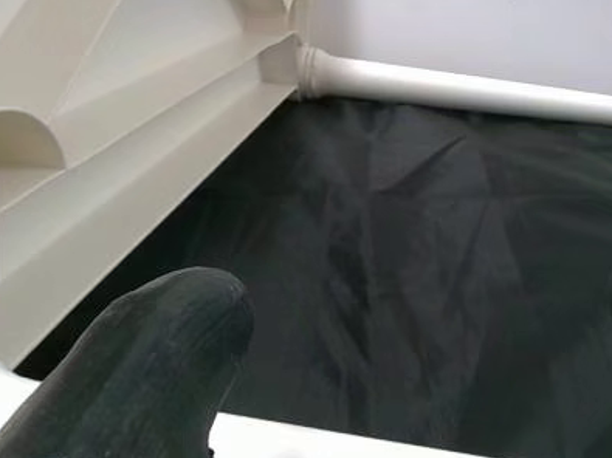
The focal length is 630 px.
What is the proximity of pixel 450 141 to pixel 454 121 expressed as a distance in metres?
0.06

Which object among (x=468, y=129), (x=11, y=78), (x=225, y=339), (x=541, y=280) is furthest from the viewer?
(x=468, y=129)

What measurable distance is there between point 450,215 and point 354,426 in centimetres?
17.8

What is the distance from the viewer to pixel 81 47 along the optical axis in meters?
0.21

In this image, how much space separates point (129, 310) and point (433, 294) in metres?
0.20

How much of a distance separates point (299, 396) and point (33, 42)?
144mm

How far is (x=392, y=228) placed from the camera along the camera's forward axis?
0.32m

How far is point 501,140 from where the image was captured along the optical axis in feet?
1.60

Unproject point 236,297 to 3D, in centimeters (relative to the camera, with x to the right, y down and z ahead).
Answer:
(-1.0, 1.0, 9.3)

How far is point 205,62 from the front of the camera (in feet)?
1.23

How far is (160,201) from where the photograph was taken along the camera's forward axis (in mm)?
326

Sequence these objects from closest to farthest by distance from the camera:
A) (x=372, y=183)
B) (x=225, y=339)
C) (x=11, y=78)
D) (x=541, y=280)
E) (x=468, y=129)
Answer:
(x=225, y=339), (x=11, y=78), (x=541, y=280), (x=372, y=183), (x=468, y=129)

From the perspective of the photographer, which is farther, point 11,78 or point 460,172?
point 460,172

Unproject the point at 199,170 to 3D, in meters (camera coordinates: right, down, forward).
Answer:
(-0.061, -0.034, 0.368)

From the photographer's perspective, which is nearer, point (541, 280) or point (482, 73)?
point (541, 280)

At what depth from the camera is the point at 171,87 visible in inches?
12.71

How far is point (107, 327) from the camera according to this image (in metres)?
0.08

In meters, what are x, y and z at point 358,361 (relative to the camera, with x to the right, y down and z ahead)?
(0.018, 0.046, 0.219)

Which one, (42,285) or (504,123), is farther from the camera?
(504,123)

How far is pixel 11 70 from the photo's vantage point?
20.6 centimetres

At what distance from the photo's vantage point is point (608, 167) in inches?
17.06

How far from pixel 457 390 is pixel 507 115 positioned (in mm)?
411

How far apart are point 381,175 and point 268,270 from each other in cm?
14.3
